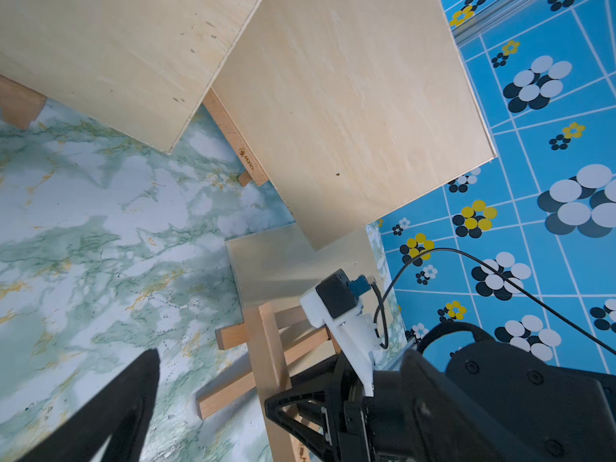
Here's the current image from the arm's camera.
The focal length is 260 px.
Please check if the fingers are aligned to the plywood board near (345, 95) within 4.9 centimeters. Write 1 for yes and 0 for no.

0

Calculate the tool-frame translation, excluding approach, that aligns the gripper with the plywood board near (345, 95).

10.1 centimeters right, 6.7 centimeters up

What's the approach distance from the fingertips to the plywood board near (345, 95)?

34.0 centimeters

